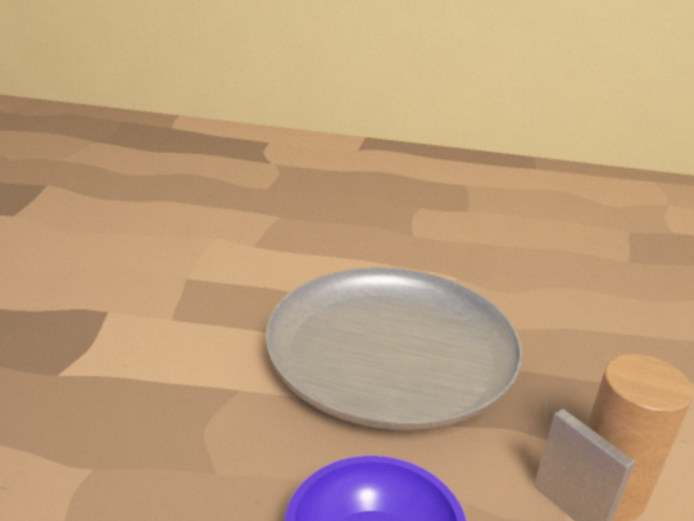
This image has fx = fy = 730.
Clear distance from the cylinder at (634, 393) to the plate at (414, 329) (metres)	0.057
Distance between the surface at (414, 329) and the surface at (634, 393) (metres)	0.194
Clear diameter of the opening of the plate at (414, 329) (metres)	0.168
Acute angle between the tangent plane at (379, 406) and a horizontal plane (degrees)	0
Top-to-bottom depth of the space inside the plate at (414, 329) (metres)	0.015
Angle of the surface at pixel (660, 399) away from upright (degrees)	90
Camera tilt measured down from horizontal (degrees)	31
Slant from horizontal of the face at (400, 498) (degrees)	39
